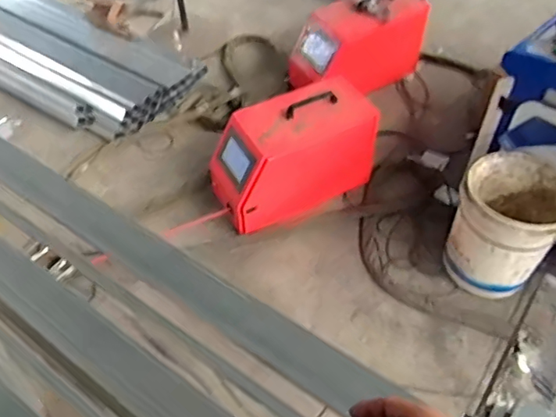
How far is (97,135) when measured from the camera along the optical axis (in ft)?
7.292

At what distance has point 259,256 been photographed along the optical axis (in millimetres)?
1763

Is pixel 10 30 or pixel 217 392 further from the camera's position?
pixel 10 30

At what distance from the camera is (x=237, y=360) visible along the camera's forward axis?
770mm

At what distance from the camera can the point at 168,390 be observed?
0.736 metres

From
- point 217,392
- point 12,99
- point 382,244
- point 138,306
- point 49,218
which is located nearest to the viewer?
point 217,392

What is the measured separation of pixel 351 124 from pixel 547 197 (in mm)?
658

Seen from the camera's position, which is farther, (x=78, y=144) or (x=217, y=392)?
(x=78, y=144)

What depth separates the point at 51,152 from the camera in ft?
7.103

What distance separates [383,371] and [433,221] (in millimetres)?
610

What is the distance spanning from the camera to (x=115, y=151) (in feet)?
7.129

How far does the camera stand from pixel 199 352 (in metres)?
0.776

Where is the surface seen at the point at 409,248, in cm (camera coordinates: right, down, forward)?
(45.2, 13.9, 188.2)

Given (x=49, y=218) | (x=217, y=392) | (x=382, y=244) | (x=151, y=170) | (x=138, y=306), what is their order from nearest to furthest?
(x=217, y=392), (x=138, y=306), (x=49, y=218), (x=382, y=244), (x=151, y=170)

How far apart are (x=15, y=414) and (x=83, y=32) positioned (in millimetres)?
2151

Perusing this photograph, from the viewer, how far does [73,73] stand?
92.53 inches

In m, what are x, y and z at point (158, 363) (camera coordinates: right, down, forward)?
(-0.171, 0.222, 0.764)

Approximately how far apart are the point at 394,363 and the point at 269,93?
4.616 feet

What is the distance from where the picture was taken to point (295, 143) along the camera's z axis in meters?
1.810

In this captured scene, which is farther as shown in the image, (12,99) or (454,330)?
(12,99)

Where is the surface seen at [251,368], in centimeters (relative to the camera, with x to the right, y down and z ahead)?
(-3.7, 22.7, 76.4)

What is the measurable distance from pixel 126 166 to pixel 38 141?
0.403 m

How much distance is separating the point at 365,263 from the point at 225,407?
1.167 m
